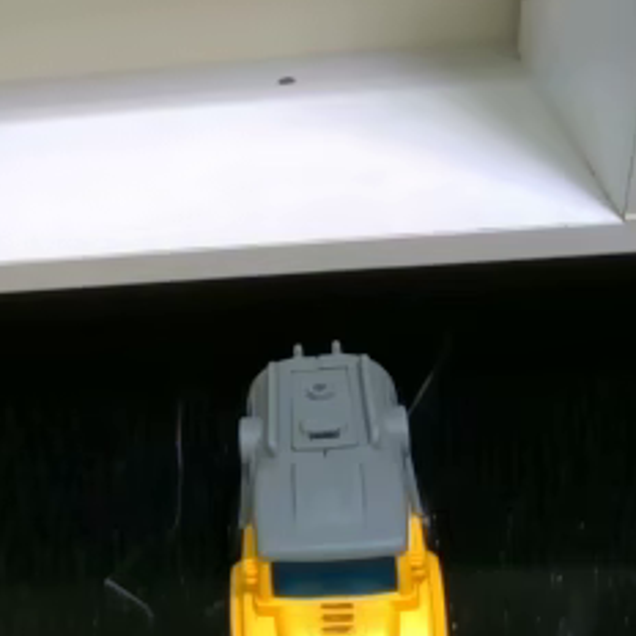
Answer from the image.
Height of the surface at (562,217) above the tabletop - 9.3 centimetres
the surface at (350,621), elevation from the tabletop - 4.7 centimetres
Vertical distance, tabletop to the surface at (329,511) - 6.6 centimetres
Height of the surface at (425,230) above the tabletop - 9.2 centimetres
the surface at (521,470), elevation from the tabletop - 0.0 centimetres
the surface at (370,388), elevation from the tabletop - 6.9 centimetres
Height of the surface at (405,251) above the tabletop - 8.6 centimetres
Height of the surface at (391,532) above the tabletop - 6.6 centimetres
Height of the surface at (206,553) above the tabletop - 0.0 centimetres
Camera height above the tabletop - 23.2 centimetres
